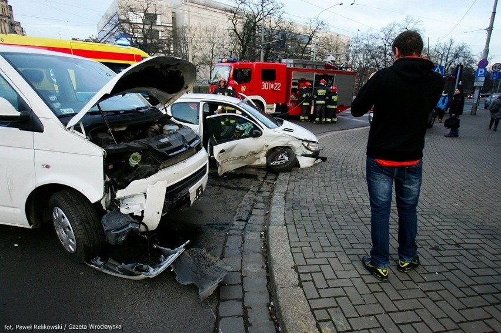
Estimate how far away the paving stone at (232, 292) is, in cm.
278.9
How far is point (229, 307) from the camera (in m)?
2.584
